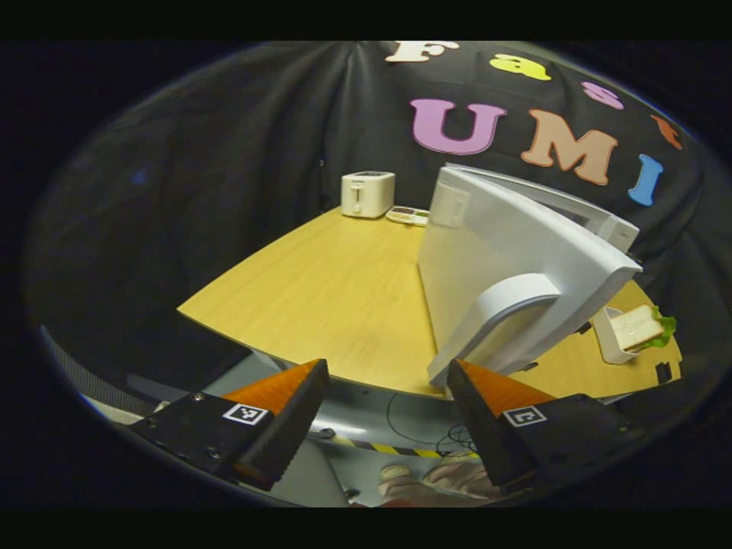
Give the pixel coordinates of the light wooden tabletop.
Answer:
(329, 298)

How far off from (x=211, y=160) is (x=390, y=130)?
23.05 inches

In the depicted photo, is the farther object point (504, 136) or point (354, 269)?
point (504, 136)

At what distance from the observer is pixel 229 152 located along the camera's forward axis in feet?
1.689

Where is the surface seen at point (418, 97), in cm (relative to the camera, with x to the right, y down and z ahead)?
(15.5, -67.5, 59.4)

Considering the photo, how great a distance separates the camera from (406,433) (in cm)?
67.0

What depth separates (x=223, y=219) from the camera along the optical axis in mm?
601

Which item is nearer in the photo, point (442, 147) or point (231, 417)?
point (231, 417)

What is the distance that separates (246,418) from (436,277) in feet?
1.013

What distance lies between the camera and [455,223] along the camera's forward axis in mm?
279

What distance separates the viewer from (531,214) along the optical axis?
5.27 inches

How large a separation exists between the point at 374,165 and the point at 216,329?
0.773 m

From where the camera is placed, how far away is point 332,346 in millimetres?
296

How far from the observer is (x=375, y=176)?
2.109 feet

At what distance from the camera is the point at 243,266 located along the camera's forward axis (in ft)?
1.470

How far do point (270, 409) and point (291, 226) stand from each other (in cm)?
85.5

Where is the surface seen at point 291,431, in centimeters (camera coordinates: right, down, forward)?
(-3.4, 7.4, 8.0)

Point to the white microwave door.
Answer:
(505, 267)

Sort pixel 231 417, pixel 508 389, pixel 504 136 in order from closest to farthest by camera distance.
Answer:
pixel 231 417 → pixel 508 389 → pixel 504 136
